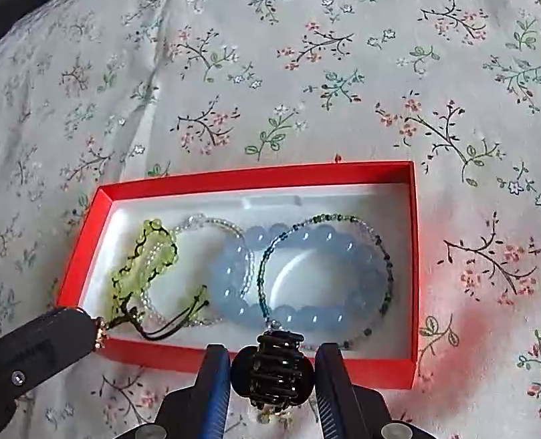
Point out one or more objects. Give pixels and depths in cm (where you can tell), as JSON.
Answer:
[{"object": "yellow-green bead bracelet", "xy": [142, 263]}, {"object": "red box", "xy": [396, 370], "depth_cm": 14.5}]

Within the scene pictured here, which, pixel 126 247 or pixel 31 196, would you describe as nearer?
pixel 126 247

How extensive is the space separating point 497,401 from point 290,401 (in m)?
0.114

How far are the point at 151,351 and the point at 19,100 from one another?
0.446 m

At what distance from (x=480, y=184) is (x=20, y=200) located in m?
0.382

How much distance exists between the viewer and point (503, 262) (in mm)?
191

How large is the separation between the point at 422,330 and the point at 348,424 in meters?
0.127

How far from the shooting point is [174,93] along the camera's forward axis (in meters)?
0.331

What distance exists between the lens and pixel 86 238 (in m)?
0.220

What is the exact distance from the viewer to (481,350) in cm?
17.0

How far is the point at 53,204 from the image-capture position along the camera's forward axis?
31.8 centimetres

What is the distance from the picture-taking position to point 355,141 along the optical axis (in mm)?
255

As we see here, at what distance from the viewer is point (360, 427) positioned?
0.078 m

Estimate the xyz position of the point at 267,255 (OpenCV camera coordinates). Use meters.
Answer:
(-0.001, 0.016, 0.185)

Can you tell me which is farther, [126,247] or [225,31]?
[225,31]

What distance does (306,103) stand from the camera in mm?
280

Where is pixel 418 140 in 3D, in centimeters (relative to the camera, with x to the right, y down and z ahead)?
(9.1, -5.0, 24.0)

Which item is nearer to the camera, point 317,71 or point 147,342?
point 147,342
